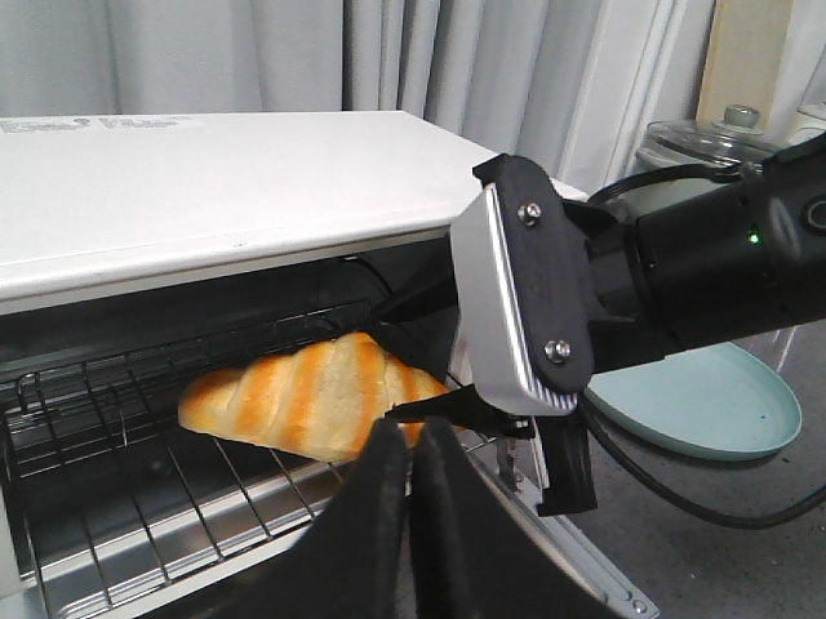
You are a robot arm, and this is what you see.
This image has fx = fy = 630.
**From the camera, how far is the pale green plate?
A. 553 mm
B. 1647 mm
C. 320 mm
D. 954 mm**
A

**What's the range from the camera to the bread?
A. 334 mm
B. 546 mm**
A

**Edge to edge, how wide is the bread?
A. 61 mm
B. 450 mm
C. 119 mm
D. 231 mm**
A

